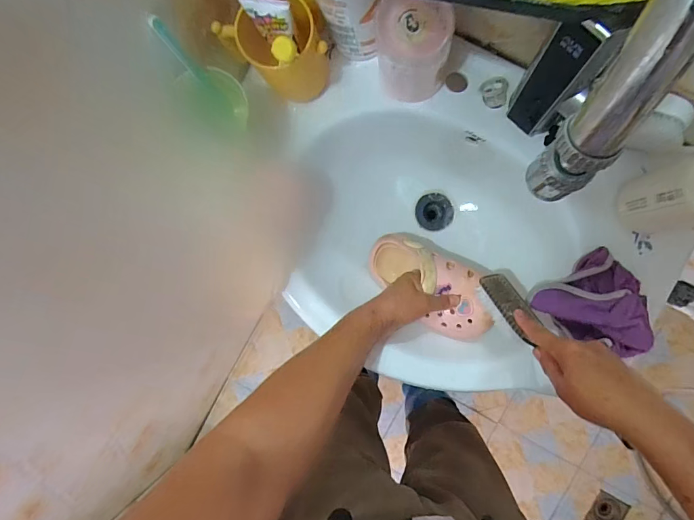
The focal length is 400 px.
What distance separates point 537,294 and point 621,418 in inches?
7.51

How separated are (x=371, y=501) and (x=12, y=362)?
16.12 inches

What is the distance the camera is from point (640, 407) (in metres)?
0.31

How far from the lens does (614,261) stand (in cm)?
44.9

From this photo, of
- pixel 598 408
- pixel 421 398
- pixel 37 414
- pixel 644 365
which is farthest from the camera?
pixel 644 365

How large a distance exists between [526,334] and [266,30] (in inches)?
16.99

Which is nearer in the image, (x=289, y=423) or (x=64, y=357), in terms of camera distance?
(x=289, y=423)

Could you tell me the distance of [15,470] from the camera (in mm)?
534

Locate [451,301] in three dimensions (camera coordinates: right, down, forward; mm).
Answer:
(138, 55, 504)

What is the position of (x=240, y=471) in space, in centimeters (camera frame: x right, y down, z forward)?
(-7.5, 15.3, 29.4)

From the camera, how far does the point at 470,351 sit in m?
0.51

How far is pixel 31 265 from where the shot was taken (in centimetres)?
45.3

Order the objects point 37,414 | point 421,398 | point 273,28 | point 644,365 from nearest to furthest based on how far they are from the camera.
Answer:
point 273,28
point 37,414
point 421,398
point 644,365

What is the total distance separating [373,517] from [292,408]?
6.96 inches

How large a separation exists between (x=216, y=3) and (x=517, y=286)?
51.0 cm

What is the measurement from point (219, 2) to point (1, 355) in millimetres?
426

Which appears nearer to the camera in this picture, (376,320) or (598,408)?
(598,408)

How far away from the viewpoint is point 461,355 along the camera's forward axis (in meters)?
0.51

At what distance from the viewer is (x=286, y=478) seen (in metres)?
0.32

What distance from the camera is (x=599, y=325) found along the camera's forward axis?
0.43 m

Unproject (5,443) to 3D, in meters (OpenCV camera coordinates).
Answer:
(-0.382, 0.207, 0.483)

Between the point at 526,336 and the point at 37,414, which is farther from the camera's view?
the point at 37,414

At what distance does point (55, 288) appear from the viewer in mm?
488
